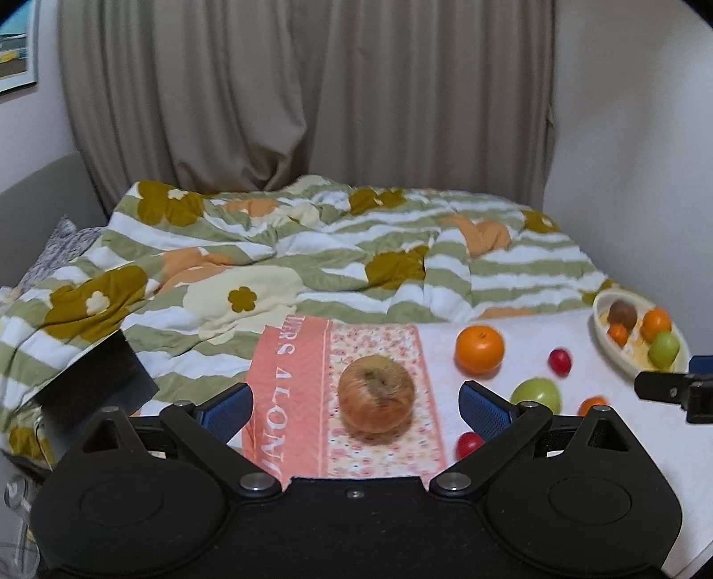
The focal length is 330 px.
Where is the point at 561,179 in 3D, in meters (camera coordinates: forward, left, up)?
(1.160, -0.887, 0.569)

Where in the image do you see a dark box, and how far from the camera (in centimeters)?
(100, 379), 54.5 centimeters

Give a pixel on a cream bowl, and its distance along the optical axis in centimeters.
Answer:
[602, 343], 36.8 centimeters

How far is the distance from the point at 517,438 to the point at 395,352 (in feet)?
1.012

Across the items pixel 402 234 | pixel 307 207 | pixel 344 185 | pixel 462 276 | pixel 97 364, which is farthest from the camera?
pixel 344 185

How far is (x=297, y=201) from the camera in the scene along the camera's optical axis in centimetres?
112.4

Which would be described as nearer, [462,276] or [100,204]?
[462,276]

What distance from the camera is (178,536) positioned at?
0.041 meters

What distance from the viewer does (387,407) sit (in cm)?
26.8

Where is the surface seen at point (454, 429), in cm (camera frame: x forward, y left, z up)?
(30.4, -9.6, -11.7)

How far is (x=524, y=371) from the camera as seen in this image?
358 millimetres

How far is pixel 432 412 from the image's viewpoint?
0.321m

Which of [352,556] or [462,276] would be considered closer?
[352,556]

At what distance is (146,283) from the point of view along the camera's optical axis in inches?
29.91

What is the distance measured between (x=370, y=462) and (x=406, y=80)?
54.33 inches

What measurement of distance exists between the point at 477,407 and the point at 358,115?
4.571ft

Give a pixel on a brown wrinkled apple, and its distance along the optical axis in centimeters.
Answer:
(377,394), 27.0 centimeters

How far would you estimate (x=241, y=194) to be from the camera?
1.218 metres

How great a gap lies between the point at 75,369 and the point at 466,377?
677mm

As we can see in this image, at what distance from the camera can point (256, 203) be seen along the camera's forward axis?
1.036 metres

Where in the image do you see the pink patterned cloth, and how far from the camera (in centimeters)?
[294, 388], 33.6 centimeters
